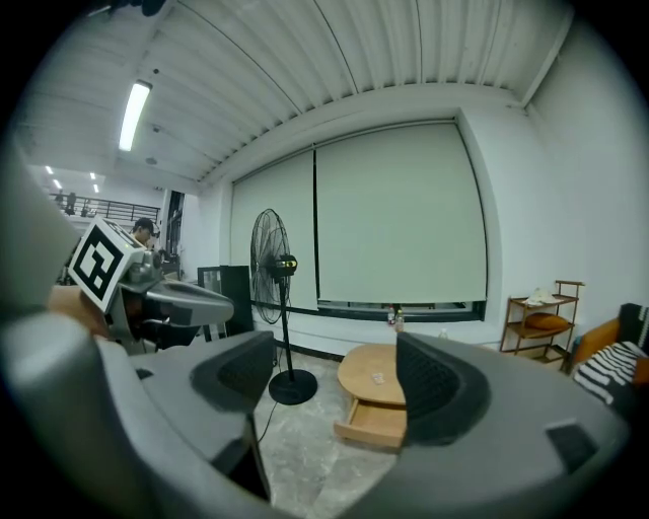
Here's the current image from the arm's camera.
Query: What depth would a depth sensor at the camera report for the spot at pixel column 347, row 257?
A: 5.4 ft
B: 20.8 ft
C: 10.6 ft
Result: A
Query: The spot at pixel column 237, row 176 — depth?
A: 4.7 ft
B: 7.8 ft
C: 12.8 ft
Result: B
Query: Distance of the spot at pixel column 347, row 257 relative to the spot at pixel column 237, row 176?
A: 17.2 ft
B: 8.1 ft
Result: B
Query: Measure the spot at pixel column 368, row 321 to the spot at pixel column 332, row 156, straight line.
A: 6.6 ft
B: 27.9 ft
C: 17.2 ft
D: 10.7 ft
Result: A
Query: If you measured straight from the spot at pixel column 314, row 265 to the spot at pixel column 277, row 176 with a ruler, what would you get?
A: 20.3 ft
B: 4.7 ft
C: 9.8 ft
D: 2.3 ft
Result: B
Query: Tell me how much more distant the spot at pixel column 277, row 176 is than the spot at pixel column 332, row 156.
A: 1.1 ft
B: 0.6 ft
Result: A
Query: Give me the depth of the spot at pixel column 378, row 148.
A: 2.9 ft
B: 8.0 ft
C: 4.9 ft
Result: C
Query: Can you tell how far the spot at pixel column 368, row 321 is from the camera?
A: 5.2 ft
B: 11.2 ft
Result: A
